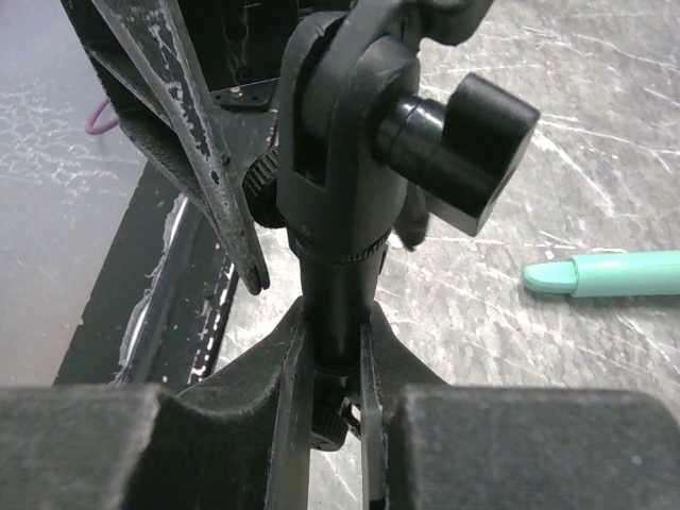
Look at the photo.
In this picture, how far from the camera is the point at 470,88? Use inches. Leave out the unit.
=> 2.6
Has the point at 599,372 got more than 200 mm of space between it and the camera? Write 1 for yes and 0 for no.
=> 1
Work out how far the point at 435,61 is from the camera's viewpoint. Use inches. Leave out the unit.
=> 19.7
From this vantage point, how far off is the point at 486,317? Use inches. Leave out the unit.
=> 13.9
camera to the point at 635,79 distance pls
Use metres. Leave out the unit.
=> 0.458
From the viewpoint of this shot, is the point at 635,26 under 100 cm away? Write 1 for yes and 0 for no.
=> 1
